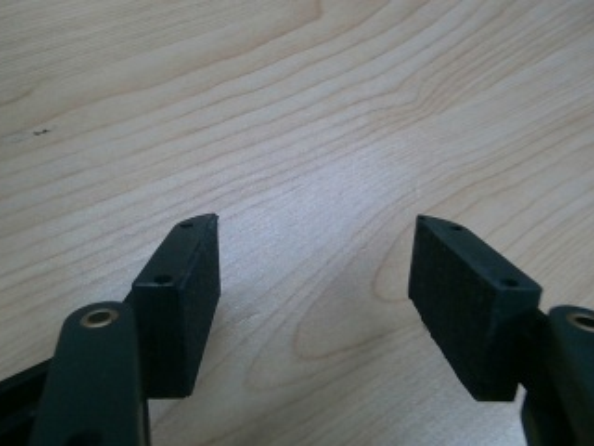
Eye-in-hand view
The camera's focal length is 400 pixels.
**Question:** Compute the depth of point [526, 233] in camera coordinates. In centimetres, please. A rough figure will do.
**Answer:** 14 centimetres

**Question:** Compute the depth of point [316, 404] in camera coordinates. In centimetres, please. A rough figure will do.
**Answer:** 10 centimetres

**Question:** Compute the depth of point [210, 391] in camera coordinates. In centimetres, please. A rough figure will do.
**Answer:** 10 centimetres

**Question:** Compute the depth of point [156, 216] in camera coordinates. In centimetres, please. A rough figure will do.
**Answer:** 12 centimetres

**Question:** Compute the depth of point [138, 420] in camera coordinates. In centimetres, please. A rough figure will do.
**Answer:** 5 centimetres

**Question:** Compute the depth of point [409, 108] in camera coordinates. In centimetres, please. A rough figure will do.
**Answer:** 16 centimetres

